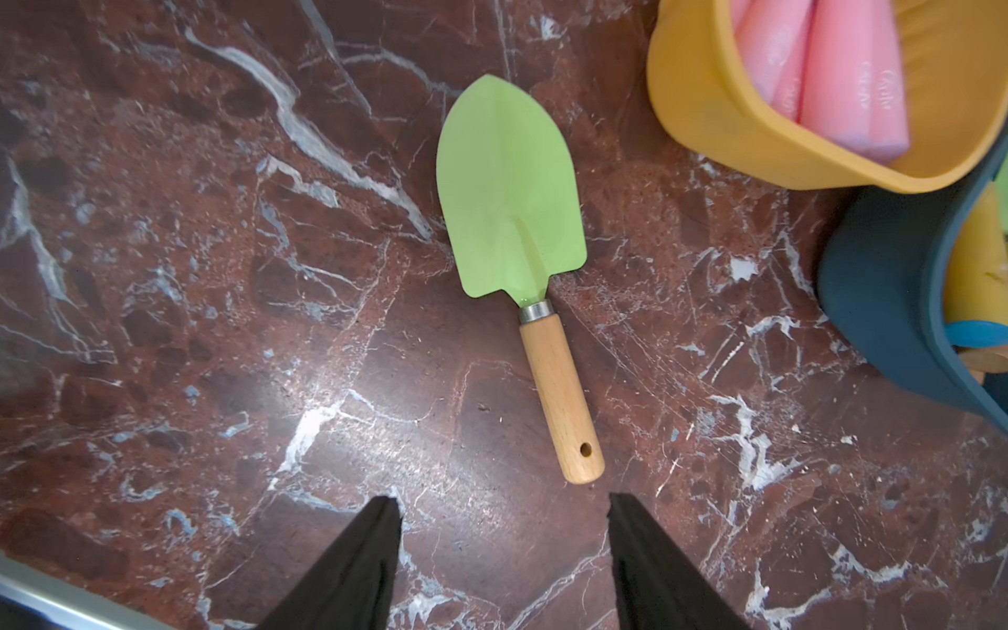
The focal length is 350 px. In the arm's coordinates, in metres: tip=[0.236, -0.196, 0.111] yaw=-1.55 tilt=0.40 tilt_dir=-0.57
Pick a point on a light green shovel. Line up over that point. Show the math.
Light green shovel: at (505, 167)
Spot straight below the gripper: (458, 385)
Offset right in the picture ~ 0.026 m
Offset up in the picture ~ 0.107 m
Picture right, in the arm's axes = (cos(yaw), sin(yaw)) = (cos(-1.55), sin(-1.55)) = (0.021, -1.000)
Picture up, in the arm's axes = (-sin(yaw), cos(yaw)) = (1.000, 0.021)
Move = offset right * picture right + offset up * picture up = 0.026 * (0.021, -1.000) + 0.107 * (1.000, 0.021) = (0.108, -0.024) m
Target = tip + move = (0.236, -0.196) + (0.108, -0.024) = (0.344, -0.220) m
Distance to move = sqrt(0.108**2 + (-0.024)**2) = 0.111 m
Lined up before the move (within 0.02 m)? 0.111 >= 0.02, so no
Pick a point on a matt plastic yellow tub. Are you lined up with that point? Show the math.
Matt plastic yellow tub: at (712, 110)
Spot straight below the gripper: (458, 385)
Offset right in the picture ~ 0.109 m
Offset up in the picture ~ 0.124 m
Picture right, in the arm's axes = (cos(yaw), sin(yaw)) = (cos(-1.55), sin(-1.55)) = (0.021, -1.000)
Picture up, in the arm's axes = (-sin(yaw), cos(yaw)) = (1.000, 0.021)
Move = offset right * picture right + offset up * picture up = 0.109 * (0.021, -1.000) + 0.124 * (1.000, 0.021) = (0.126, -0.106) m
Target = tip + move = (0.236, -0.196) + (0.126, -0.106) = (0.362, -0.302) m
Distance to move = sqrt(0.126**2 + (-0.106)**2) = 0.165 m
Lined up (within 0.02 m)? 0.165 >= 0.02, so no
